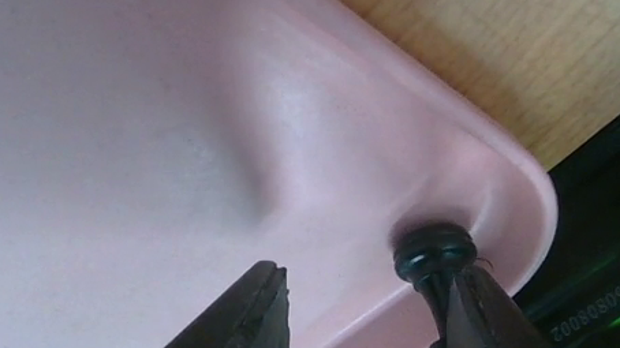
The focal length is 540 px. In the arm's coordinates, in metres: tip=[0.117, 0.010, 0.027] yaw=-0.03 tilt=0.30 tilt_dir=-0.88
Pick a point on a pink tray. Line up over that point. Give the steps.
Pink tray: at (164, 113)
Spot straight below the gripper: (358, 218)
Error right in the picture ≈ -0.031 m
Error up in the picture ≈ 0.032 m
Picture right, in the arm's axes = (cos(yaw), sin(yaw)) = (cos(-0.03), sin(-0.03)) = (1.000, -0.030)
Picture up, in the arm's axes = (-sin(yaw), cos(yaw)) = (0.030, 1.000)
Move = error right × picture right + error up × picture up = -0.031 × (1.000, -0.030) + 0.032 × (0.030, 1.000) = (-0.030, 0.033) m
Goal = tip + move = (0.117, 0.010) + (-0.030, 0.033) = (0.087, 0.043) m
Distance to move = √((-0.030)² + 0.033²) = 0.045 m
Lined up already (within 0.02 m)? 0.045 ≥ 0.02, so no
